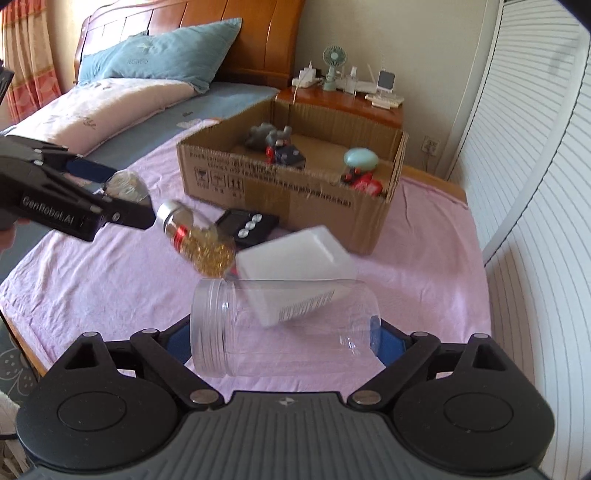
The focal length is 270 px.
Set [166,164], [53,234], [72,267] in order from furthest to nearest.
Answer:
[166,164], [53,234], [72,267]

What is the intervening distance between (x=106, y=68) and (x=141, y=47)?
23.7 cm

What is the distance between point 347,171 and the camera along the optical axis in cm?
38.8

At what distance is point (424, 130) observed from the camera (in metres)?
1.127

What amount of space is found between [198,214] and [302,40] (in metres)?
1.211

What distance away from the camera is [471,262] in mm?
297

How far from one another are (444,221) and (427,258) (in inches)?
3.90

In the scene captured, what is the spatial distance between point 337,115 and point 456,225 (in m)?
0.266

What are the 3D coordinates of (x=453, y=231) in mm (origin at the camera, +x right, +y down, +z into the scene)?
(236, -32, 339)

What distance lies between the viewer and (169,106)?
82.4cm

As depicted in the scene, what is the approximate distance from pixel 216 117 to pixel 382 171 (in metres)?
0.602

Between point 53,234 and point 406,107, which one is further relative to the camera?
point 406,107

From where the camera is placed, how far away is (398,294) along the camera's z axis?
26.4 centimetres

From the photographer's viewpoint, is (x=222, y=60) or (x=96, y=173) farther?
(x=222, y=60)

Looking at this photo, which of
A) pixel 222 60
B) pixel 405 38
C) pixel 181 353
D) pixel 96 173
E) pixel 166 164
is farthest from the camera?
pixel 222 60

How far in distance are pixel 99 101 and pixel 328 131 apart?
725 mm

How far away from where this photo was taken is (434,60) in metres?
0.866

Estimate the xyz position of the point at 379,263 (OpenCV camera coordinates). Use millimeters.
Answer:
(102, 10, 292)

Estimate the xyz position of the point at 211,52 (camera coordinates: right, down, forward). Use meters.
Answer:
(-0.309, -0.829, 0.877)

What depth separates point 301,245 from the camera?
22.8 cm

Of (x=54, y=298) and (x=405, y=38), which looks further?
(x=405, y=38)

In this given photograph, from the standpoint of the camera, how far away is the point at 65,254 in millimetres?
265

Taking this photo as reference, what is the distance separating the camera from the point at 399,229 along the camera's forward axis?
13.13 inches
